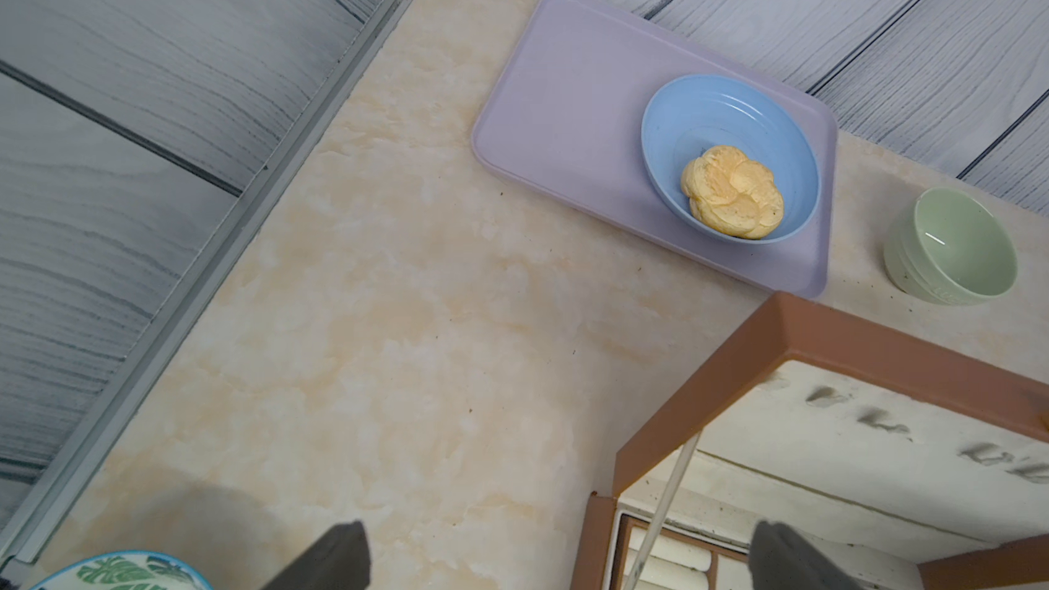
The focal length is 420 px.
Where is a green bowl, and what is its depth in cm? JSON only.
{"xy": [968, 240], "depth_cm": 42.3}
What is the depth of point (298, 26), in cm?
37.6
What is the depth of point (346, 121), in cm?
38.8
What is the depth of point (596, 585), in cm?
26.2
